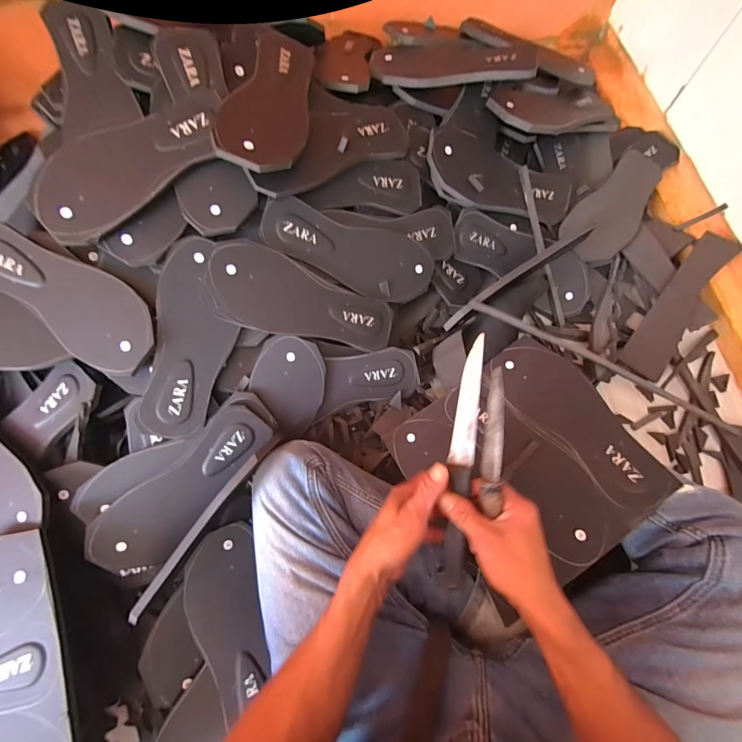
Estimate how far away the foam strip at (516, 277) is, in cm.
52.5
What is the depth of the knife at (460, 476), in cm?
36.9
